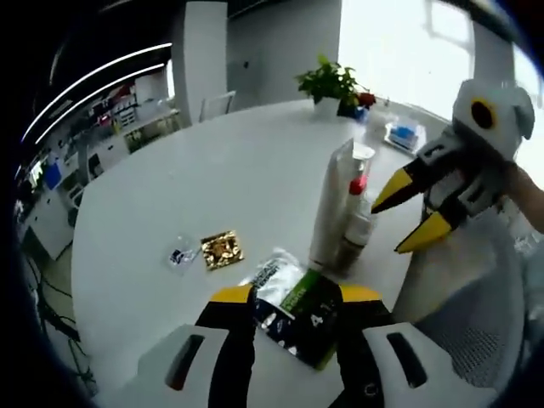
how far behind the tube at x=331, y=205, depth-wise, is pixel x=319, y=287? Measure in centimetres. Reply in plain English.
Subtracting the depth of the tube at x=331, y=205 from that of pixel x=319, y=287 gives 7.2 cm.

What's the spatial distance between the tube at x=331, y=205 and the gold sachet at x=223, y=250? Measure in centimetres. Reply in plain English.
The distance of the tube at x=331, y=205 from the gold sachet at x=223, y=250 is about 20.1 cm.

Depth reading at the gold sachet at x=223, y=250? Measure in centimetres. Reply in plain English.
The estimated depth of the gold sachet at x=223, y=250 from the camera is 27.4 cm.

Guess how far the flat green-and-black sachet at x=315, y=314 is from the lens. Measure in centimetres. Reply in plain English.
From the viewpoint of this photo, the flat green-and-black sachet at x=315, y=314 is 19.8 cm away.

depth of the tabletop at x=212, y=161
Measure in centimetres. Reply in plain English.
The tabletop at x=212, y=161 is at a depth of 50.1 cm.

Is it pixel x=394, y=73 or the silver sachet at x=277, y=271 that's farther from the camera? Reply in plain English.
Given pixel x=394, y=73 and the silver sachet at x=277, y=271, the farther one from the lens is pixel x=394, y=73.

